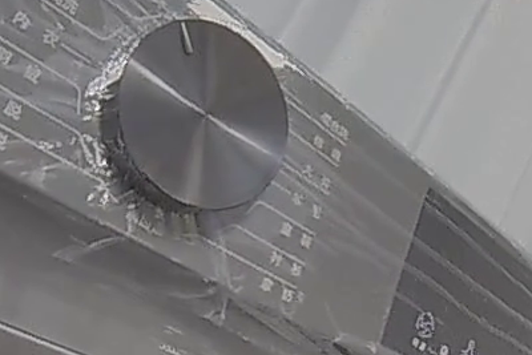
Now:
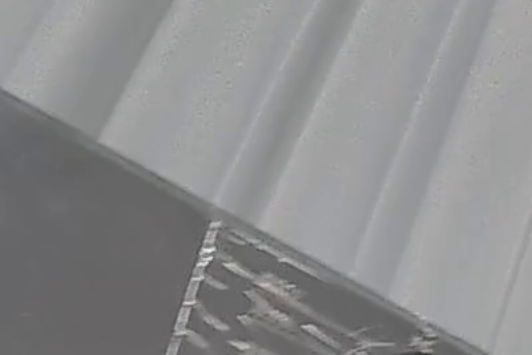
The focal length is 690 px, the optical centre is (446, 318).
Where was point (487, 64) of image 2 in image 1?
out of view
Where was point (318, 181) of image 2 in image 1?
out of view
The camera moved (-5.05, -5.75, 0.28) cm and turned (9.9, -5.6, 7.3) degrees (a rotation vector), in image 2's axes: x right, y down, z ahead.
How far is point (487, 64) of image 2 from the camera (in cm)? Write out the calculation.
Match in image 1: out of view, so can't triangulate
Depth ≈ 95.1 cm
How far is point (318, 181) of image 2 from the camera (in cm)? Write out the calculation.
Match in image 1: out of view, so can't triangulate
Depth ≈ 77.3 cm
